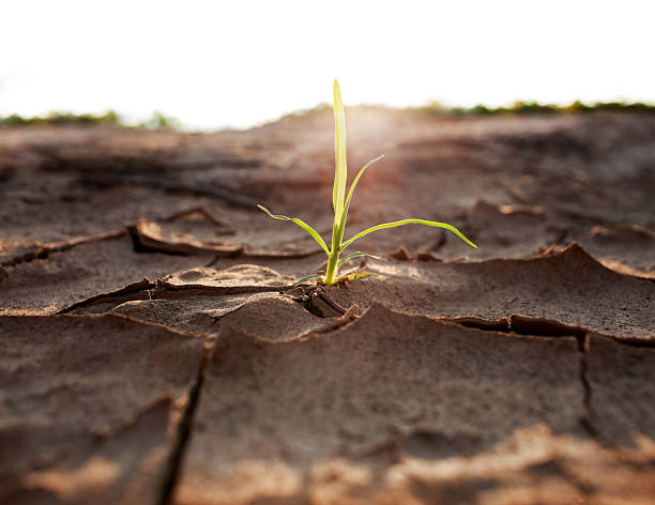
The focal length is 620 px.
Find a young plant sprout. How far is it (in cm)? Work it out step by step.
Location: (343, 208)
Edges: (336, 81), (351, 278)
Span in pixels = sqrt((351 - 336)**2 + (278 - 81)**2) = 198 px
True span ~ 7.5 cm
Depth = focal length * true span / span in pixels = 620 * 7.5 / 198 = 23.5 cm
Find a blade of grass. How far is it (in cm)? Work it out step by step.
Location: (338, 155)
Edges: (337, 81), (337, 225)
Span in pixels = 225 - 81 = 144 px
True span ~ 5.3 cm
Depth = focal length * true span / span in pixels = 620 * 5.3 / 144 = 22.8 cm
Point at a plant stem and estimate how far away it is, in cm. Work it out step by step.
Location: (334, 253)
Edges: (329, 285), (344, 219)
Span in pixels = sqrt((344 - 329)**2 + (285 - 219)**2) = 68 px
True span ~ 2.5 cm
Depth = focal length * true span / span in pixels = 620 * 2.5 / 68 = 22.8 cm
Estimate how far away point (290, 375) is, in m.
0.186
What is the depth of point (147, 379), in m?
0.183
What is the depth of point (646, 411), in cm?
17.7
